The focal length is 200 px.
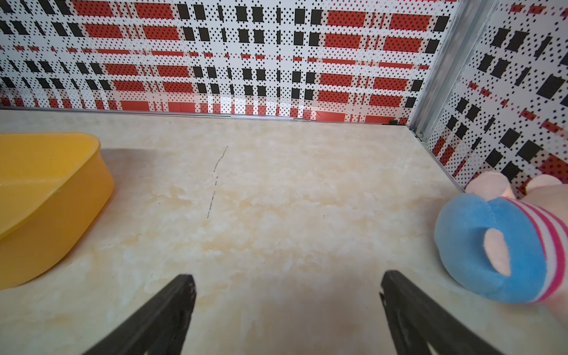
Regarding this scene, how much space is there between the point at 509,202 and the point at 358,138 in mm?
246

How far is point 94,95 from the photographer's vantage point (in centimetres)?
49.4

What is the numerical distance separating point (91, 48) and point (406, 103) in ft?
2.28

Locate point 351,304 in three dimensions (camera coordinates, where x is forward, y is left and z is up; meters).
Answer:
(0.185, -0.061, -0.108)

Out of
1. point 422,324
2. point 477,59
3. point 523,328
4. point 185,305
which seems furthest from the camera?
point 477,59

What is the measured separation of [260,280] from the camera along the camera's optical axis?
0.20m

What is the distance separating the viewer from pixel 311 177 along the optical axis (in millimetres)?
308

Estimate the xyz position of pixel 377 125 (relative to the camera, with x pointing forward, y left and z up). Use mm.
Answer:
(429, -201, 104)

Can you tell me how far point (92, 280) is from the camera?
19.6 centimetres

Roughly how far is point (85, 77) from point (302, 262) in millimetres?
623

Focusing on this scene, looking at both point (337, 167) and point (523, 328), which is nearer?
point (523, 328)

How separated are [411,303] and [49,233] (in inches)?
10.99

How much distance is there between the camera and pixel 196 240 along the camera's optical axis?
0.23m

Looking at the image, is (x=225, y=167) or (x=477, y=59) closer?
(x=225, y=167)

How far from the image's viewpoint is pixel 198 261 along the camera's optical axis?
21.1 centimetres

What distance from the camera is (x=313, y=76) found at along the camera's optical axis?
0.44 m

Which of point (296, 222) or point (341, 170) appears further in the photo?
point (341, 170)

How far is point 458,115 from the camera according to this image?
378 mm

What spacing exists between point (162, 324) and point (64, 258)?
0.23 metres

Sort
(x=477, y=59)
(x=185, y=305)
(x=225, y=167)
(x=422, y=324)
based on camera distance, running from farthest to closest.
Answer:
(x=477, y=59) > (x=225, y=167) > (x=185, y=305) > (x=422, y=324)

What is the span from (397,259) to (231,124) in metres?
0.36

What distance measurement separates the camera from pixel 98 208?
0.777 ft

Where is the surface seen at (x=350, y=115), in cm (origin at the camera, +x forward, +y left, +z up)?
(47.1, -15.7, 13.6)
